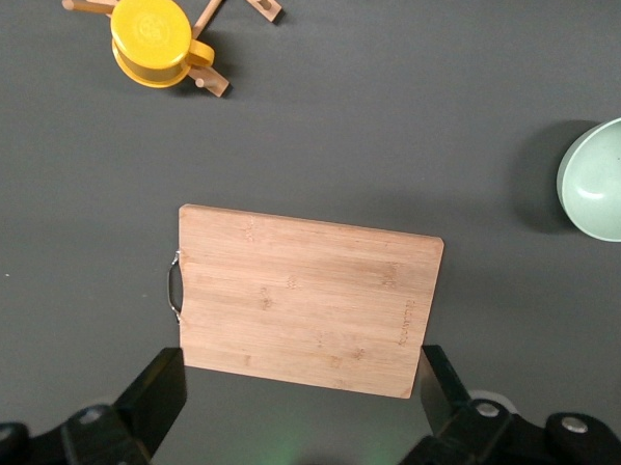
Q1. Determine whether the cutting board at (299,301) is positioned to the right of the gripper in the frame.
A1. nope

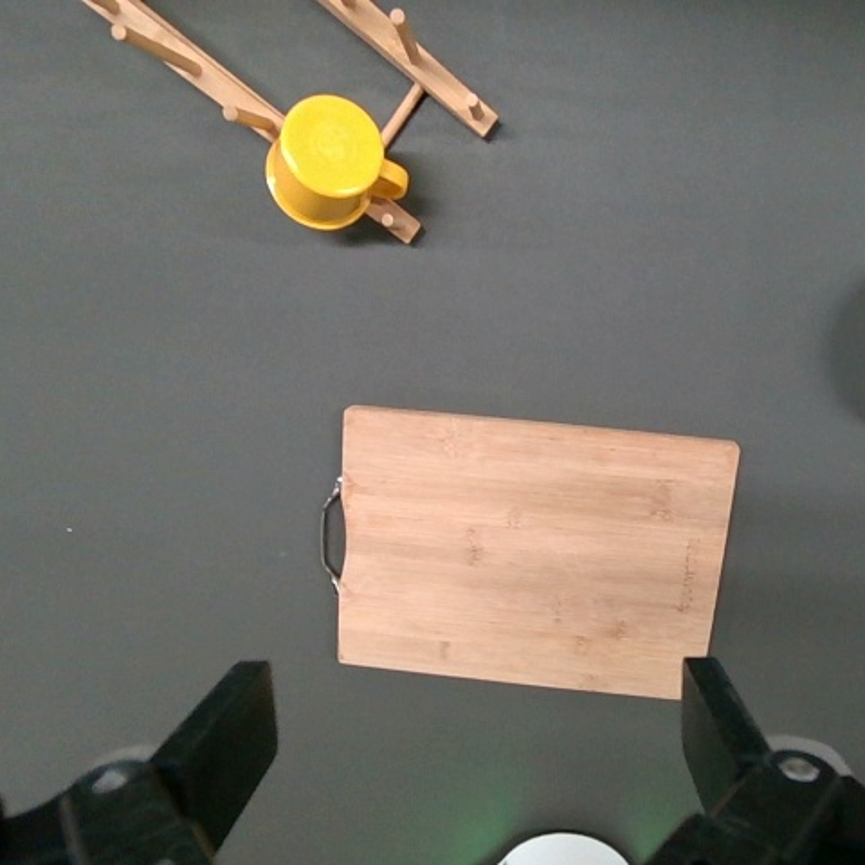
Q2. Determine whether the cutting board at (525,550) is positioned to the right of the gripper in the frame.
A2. yep

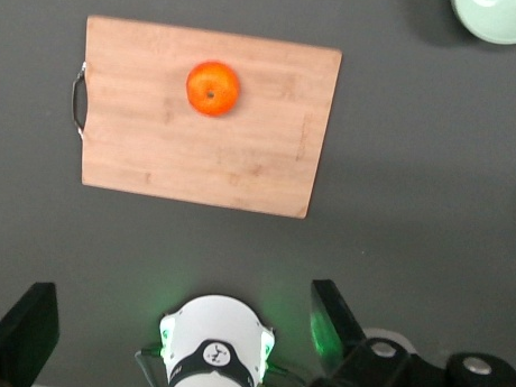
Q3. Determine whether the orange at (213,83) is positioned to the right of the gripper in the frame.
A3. yep

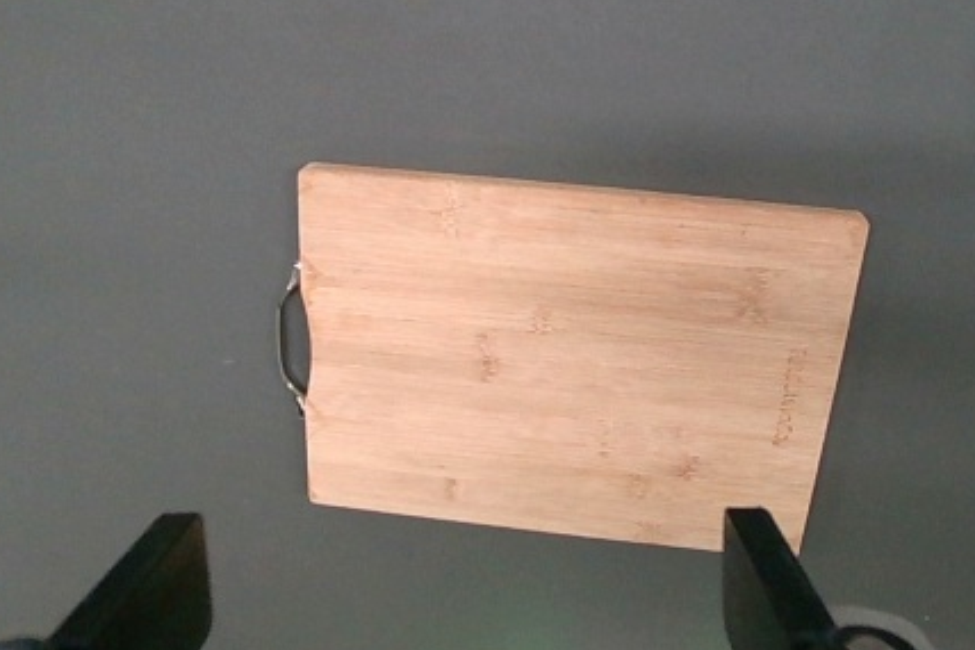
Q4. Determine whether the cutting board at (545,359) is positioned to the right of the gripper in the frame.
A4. yep

